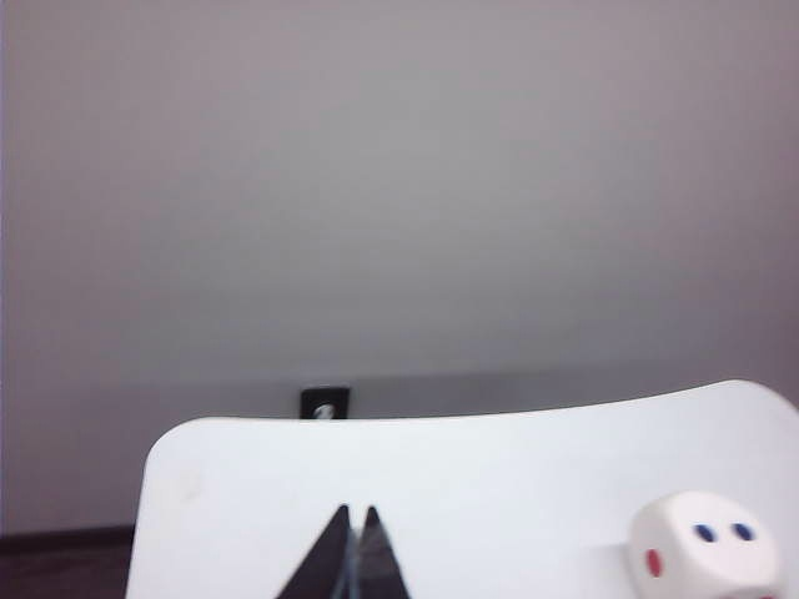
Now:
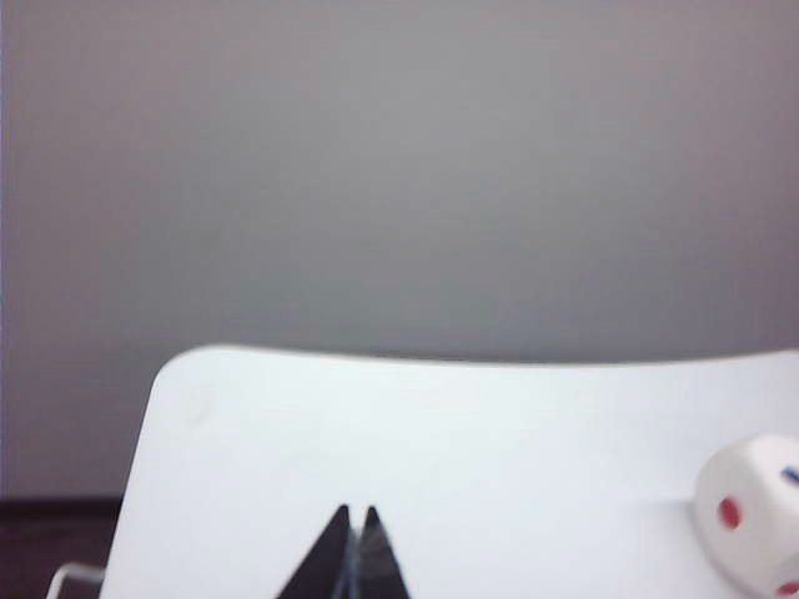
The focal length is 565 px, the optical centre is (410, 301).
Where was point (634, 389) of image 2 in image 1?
[584, 434]
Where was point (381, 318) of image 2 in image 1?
[360, 352]
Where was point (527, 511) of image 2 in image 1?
[484, 564]
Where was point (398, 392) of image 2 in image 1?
[371, 453]
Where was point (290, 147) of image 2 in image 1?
[266, 207]
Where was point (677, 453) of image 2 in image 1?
[619, 497]
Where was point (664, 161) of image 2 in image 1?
[617, 201]
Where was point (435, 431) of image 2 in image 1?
[404, 490]
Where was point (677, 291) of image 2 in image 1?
[636, 313]
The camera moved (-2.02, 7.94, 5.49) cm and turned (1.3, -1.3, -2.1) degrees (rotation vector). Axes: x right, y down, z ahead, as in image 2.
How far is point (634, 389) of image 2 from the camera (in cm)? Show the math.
In image 1: (584, 434)
Lens distortion: small
Without the rotation = (584, 434) rotated by (-1.3, 1.3, 2.1) degrees = (594, 455)
Disparity in y = 455 - 389 = 66 px
Pixels from centre = 455 - 301 = 154 px
Depth = (focal length · move down - pixels from centre · move ahead) / disparity = (565 · 7.94 - 154 · 5.49) / 66 = (4486.1 - 845.46) / 66 = 3640.64 / 66 = 55.2 cm
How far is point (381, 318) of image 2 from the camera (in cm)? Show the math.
In image 1: (360, 352)
Lens distortion: small
Without the rotation = (360, 352) rotated by (-1.3, 1.3, 2.1) degrees = (371, 363)
Disparity in y = 363 - 318 = 45 px
Pixels from centre = 363 - 301 = 62 px
Depth = (focal length · move down - pixels from centre · move ahead) / disparity = (565 · 7.94 - 62 · 5.49) / 45 = (4486.1 - 340.38) / 45 = 4145.72 / 45 = 92.1 cm
